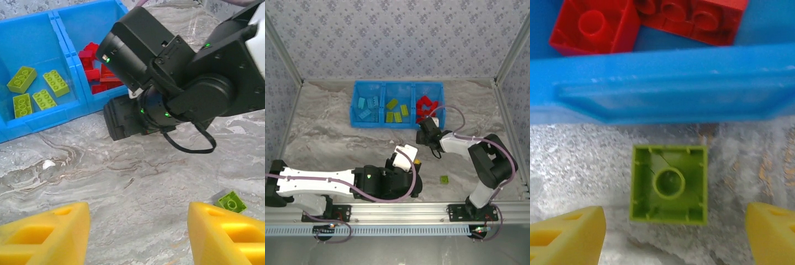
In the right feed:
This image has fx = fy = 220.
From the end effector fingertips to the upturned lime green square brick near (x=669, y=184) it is 0.015 metres.
